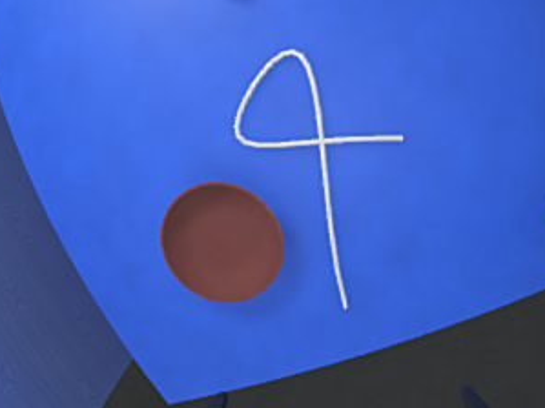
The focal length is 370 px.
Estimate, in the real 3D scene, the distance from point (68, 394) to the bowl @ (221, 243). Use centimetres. 41.9 centimetres
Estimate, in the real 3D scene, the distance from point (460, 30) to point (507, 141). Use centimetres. 12.1 centimetres
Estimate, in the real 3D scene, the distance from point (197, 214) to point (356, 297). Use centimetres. 19.1 centimetres
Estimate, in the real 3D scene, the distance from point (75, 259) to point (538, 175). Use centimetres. 54.6 centimetres
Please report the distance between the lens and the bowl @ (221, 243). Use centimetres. 38.7 centimetres
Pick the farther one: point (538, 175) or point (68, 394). point (68, 394)
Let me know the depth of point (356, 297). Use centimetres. 38.7 centimetres
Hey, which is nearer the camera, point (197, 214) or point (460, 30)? point (460, 30)
